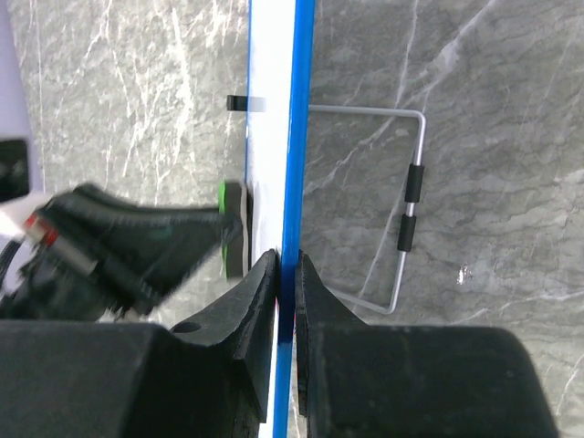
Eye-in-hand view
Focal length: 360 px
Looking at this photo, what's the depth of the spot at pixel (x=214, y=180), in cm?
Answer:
38.0 cm, roughly.
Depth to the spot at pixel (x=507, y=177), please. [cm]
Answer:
Estimated at 22.0 cm.
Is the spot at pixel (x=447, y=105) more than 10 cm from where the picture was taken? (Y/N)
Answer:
Y.
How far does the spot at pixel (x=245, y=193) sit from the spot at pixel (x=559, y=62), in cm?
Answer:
Just about 20.7 cm.
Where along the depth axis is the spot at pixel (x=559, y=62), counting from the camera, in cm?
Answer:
Around 19.5 cm.
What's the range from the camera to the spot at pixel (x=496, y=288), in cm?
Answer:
It's roughly 23.5 cm from the lens.
